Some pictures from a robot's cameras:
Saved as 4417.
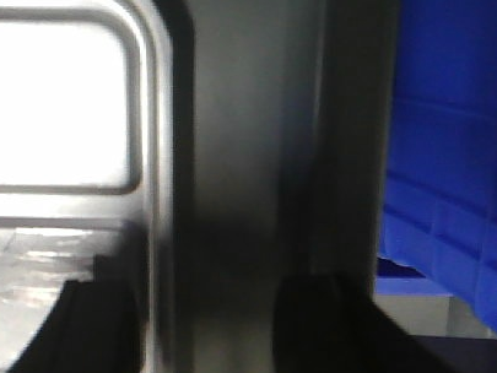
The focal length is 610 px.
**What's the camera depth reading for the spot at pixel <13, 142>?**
about 121 mm

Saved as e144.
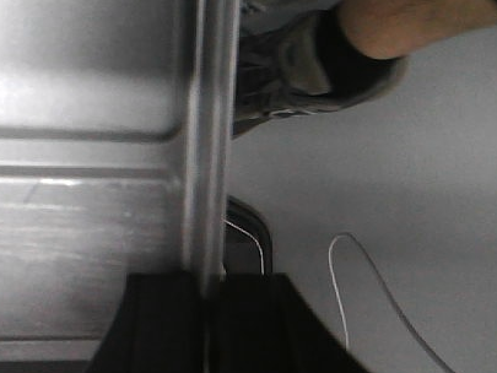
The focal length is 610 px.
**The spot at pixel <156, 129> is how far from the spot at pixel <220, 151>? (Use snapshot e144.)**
about 15 mm

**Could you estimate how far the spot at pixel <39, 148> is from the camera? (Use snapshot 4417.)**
about 122 mm

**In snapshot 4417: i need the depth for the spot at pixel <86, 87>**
about 119 mm

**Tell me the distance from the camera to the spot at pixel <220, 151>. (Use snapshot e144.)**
about 118 mm

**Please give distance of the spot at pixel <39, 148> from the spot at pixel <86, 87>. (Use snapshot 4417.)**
about 16 mm

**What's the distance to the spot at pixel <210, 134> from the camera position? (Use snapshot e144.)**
about 116 mm

